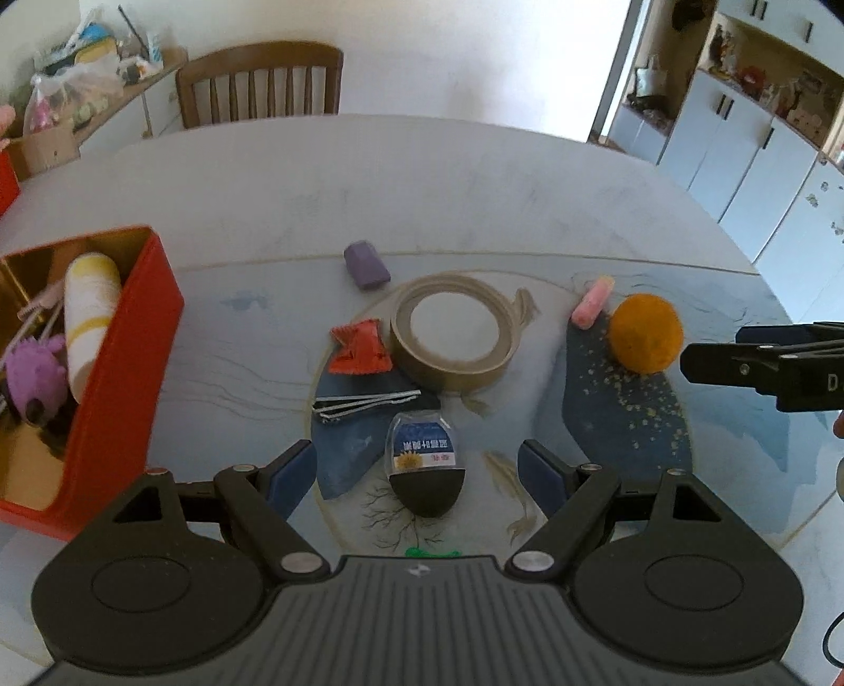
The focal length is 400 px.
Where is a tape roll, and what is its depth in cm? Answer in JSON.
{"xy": [435, 372], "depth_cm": 20.8}
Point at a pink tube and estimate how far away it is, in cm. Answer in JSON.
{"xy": [584, 315], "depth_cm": 26.2}
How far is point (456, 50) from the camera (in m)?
0.873
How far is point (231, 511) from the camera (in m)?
0.075
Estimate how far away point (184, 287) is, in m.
0.250
